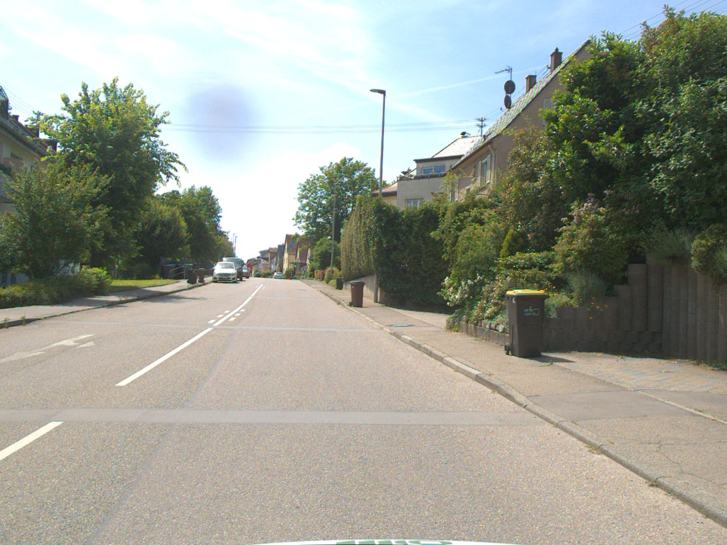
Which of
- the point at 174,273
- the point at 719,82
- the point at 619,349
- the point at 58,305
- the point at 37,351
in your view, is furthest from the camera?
the point at 174,273

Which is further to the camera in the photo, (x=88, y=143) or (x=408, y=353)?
(x=88, y=143)

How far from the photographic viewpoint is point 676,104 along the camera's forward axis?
13048mm

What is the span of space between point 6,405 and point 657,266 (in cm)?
1065

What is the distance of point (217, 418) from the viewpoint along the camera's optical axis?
7471 millimetres

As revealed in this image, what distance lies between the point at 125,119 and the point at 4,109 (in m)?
7.19

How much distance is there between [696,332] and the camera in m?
12.7

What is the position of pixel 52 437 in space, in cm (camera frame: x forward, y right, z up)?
(661, -281, -142)

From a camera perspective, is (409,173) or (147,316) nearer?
(147,316)

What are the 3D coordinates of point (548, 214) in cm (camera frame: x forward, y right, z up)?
(1590, 400, 120)

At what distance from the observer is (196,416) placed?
7.65 meters

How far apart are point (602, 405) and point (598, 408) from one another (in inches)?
7.6

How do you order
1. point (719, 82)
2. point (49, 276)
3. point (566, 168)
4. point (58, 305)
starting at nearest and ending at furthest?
point (719, 82), point (566, 168), point (58, 305), point (49, 276)

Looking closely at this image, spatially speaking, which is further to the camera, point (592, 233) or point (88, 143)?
point (88, 143)

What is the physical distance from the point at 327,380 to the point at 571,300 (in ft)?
18.7

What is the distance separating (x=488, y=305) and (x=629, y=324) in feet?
9.78

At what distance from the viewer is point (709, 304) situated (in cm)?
1238

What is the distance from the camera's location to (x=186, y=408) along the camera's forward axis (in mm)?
8008

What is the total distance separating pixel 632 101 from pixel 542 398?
26.5ft

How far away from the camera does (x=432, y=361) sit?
12.5 meters

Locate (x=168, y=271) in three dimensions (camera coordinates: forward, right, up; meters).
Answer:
(53.89, -14.33, 0.09)

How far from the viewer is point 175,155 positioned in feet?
113

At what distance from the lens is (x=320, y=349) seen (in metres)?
14.0
